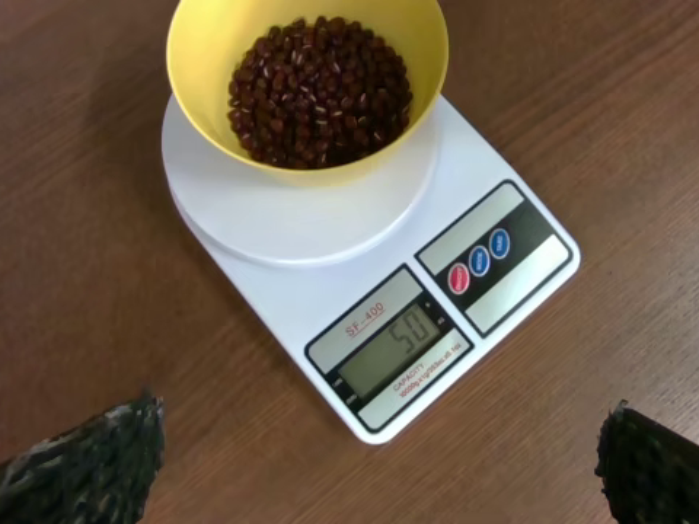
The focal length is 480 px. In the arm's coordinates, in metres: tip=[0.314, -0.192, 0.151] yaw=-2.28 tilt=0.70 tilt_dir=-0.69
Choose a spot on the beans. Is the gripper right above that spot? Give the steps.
Beans: pixel (319, 90)
Where the gripper would land: (392, 402)
Offset right in the image ≈ -0.036 m
Offset up in the image ≈ 0.147 m
Image right, in the arm's axes = (cos(yaw), sin(yaw)) = (cos(-2.28), sin(-2.28)) = (-0.651, -0.759)
Image up, in the arm's axes = (-sin(yaw), cos(yaw)) = (0.759, -0.651)
Move = offset right * image right + offset up * image up = -0.036 * (-0.651, -0.759) + 0.147 * (0.759, -0.651) = (0.135, -0.068) m
Goal = tip + move = (0.314, -0.192) + (0.135, -0.068) = (0.449, -0.260) m
Length of the move = sqrt(0.135^2 + (-0.068)^2) = 0.151 m
Lined up (within 0.02 m)? 0.151 >= 0.02, so no
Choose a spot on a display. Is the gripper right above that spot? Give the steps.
Display: pixel (392, 350)
Where the gripper would land: (392, 402)
Offset right in the image ≈ 0.001 m
Offset up in the image ≈ 0.025 m
Image right, in the arm's axes = (cos(yaw), sin(yaw)) = (cos(-2.28), sin(-2.28)) = (-0.651, -0.759)
Image up, in the arm's axes = (-sin(yaw), cos(yaw)) = (0.759, -0.651)
Move = offset right * image right + offset up * image up = 0.001 * (-0.651, -0.759) + 0.025 * (0.759, -0.651) = (0.018, -0.017) m
Goal = tip + move = (0.314, -0.192) + (0.018, -0.017) = (0.332, -0.209) m
Length of the move = sqrt(0.018^2 + (-0.017)^2) = 0.025 m
Lined up (within 0.02 m)? 0.025 >= 0.02, so no
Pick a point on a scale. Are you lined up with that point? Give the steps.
Scale: pixel (289, 235)
Where the gripper would land: (392, 402)
Offset right in the image ≈ -0.051 m
Offset up in the image ≈ 0.079 m
Image right, in the arm's axes = (cos(yaw), sin(yaw)) = (cos(-2.28), sin(-2.28)) = (-0.651, -0.759)
Image up, in the arm's axes = (-sin(yaw), cos(yaw)) = (0.759, -0.651)
Move = offset right * image right + offset up * image up = -0.051 * (-0.651, -0.759) + 0.079 * (0.759, -0.651) = (0.093, -0.013) m
Goal = tip + move = (0.314, -0.192) + (0.093, -0.013) = (0.407, -0.205) m
Length of the move = sqrt(0.093^2 + (-0.013)^2) = 0.094 m
Lined up (within 0.02 m)? 0.094 >= 0.02, so no
